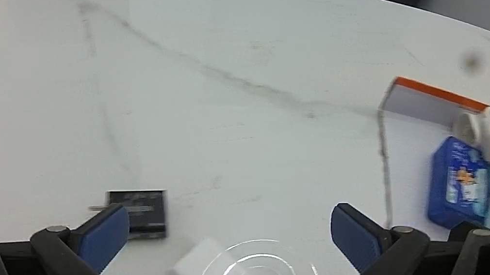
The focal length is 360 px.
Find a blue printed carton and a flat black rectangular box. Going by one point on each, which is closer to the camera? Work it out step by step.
Blue printed carton: at (459, 188), depth ≈ 28.3 cm
Flat black rectangular box: at (146, 212), depth ≈ 25.4 cm
Depths: 25.4 < 28.3
Closer to the camera: flat black rectangular box
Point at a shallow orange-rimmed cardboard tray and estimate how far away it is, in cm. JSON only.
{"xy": [417, 91], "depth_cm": 34.7}
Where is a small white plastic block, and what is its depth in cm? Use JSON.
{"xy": [197, 268], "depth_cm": 23.9}
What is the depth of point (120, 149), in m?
0.308
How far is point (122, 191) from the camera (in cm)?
26.2
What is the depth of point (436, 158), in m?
0.329
